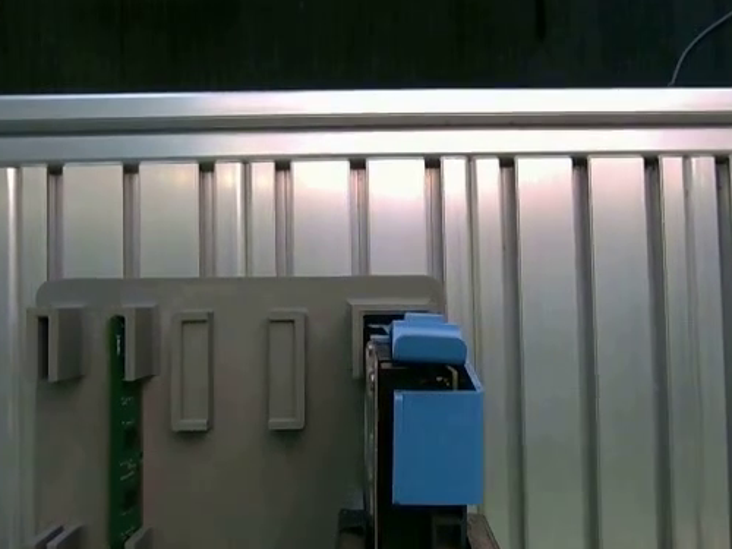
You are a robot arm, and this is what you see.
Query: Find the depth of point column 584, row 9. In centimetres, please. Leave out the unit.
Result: 115.1
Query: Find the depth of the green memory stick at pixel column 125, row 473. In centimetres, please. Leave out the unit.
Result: 27.4
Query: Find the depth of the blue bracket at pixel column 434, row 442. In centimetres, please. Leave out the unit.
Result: 12.2
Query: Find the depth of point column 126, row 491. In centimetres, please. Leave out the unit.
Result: 27.5
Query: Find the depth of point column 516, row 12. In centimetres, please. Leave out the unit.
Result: 114.6
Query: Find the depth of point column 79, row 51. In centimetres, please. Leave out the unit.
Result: 112.6
